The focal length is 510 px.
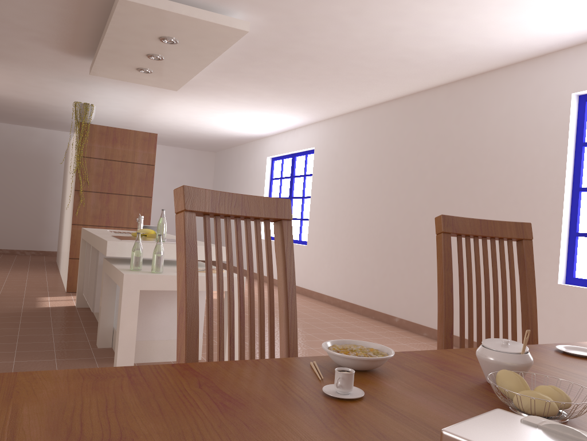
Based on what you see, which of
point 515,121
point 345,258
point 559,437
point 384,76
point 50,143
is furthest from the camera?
point 50,143

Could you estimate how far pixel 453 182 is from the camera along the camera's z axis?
4.85 m

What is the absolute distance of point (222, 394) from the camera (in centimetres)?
75

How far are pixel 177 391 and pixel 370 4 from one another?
3217mm

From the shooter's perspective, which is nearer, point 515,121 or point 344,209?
point 515,121

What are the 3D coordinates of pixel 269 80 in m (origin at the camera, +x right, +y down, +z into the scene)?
(-0.26, -1.48, 5.37)

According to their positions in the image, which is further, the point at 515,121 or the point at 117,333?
the point at 515,121

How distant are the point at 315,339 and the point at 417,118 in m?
2.56

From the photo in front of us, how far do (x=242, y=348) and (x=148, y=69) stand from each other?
4.23 m

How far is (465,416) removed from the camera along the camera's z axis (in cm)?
74

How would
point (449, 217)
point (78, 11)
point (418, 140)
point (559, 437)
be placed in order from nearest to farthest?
1. point (559, 437)
2. point (449, 217)
3. point (78, 11)
4. point (418, 140)

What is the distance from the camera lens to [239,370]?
0.88 meters

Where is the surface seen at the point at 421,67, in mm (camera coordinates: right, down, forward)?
(1150, -1377, 4583)

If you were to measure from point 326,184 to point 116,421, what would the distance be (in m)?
6.45

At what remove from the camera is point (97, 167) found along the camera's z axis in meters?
6.06

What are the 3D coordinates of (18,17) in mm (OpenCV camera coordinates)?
(-2238, -1646, 4130)

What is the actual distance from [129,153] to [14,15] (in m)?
2.29

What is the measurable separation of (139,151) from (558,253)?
4725 mm

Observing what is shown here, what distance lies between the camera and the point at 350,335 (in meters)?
4.78

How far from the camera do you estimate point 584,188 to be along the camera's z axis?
3766 millimetres

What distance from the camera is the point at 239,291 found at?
118 cm

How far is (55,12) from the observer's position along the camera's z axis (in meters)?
3.95

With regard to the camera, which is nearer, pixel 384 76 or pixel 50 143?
pixel 384 76
